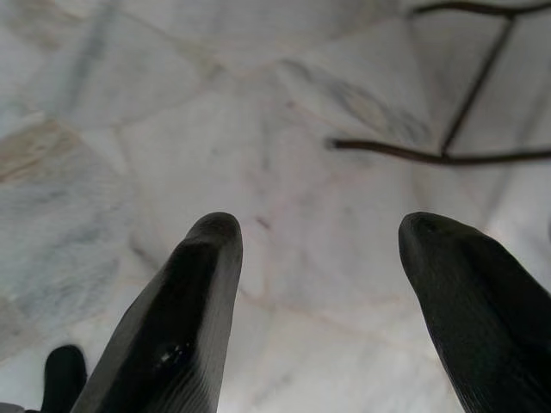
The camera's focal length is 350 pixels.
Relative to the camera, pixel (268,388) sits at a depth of 66.1 cm.
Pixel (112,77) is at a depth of 85.1 cm.
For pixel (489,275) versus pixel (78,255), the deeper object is pixel (78,255).
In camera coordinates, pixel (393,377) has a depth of 67.4 cm.
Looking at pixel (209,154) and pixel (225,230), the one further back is pixel (209,154).
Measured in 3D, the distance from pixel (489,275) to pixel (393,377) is 71.5 cm.
